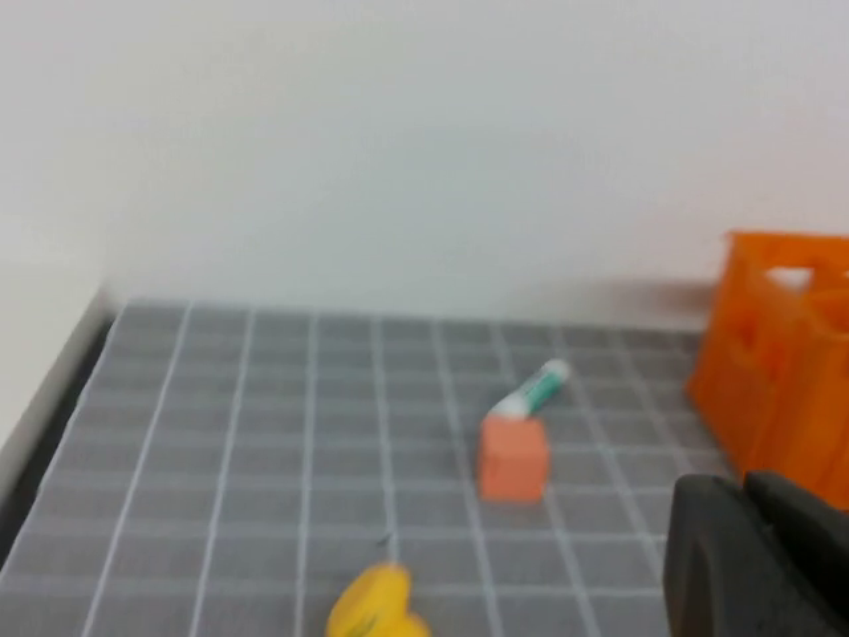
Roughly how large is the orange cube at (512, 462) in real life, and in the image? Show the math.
Real size ≈ 4.9 cm
Endpoints: (510, 501), (516, 420)
Size in pixels = √((516 − 510)² + (501 − 420)²) = 81 px
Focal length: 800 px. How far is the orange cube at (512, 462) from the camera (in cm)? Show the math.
Depth = focal length × real size ÷ size in pixels = 800 × 4.9 ÷ 81 = 48.4 cm
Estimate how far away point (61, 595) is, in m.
0.405
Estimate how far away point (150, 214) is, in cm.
63.4
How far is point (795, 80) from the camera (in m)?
0.590
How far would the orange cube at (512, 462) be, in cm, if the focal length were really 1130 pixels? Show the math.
Depth = focal length × real size ÷ size in pixels = 1130 × 4.9 ÷ 81 = 68.4 cm
